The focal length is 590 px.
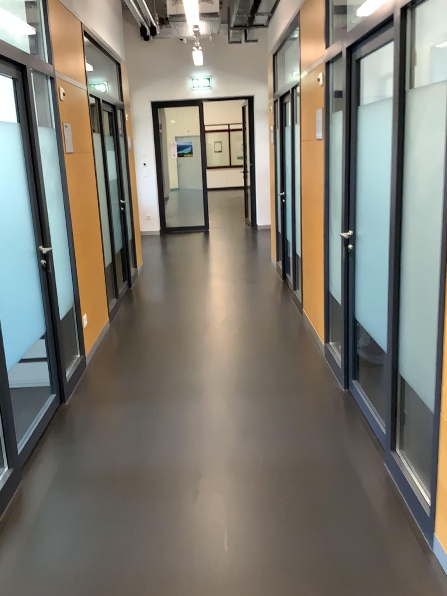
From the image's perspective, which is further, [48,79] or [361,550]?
[48,79]

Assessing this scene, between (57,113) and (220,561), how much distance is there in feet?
9.93

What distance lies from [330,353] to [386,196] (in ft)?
5.84

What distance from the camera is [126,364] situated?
174 inches

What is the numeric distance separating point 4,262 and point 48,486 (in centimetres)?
118

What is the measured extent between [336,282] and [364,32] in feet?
4.96

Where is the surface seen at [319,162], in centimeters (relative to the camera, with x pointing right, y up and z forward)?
(71, 99, 432)

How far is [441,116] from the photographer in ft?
6.39

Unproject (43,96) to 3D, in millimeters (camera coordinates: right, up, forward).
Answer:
(-1180, 1318, 3802)

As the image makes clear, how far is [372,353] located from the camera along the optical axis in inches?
124

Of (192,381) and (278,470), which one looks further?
(192,381)

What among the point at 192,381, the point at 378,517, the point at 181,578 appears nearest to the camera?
the point at 181,578

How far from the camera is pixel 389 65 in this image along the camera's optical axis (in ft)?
8.28

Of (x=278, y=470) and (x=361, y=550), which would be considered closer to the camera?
(x=361, y=550)

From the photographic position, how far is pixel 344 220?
3596 mm

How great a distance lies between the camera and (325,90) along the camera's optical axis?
13.0 ft

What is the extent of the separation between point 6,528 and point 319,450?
153 cm

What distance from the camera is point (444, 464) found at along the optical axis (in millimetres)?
2147

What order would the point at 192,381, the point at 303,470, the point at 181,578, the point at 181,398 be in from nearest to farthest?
the point at 181,578
the point at 303,470
the point at 181,398
the point at 192,381

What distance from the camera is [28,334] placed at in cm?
321

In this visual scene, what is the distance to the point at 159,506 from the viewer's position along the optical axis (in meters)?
2.66

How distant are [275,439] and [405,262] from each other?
4.11ft

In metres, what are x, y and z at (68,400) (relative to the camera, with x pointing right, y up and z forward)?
(-1.00, -0.66, 3.79)
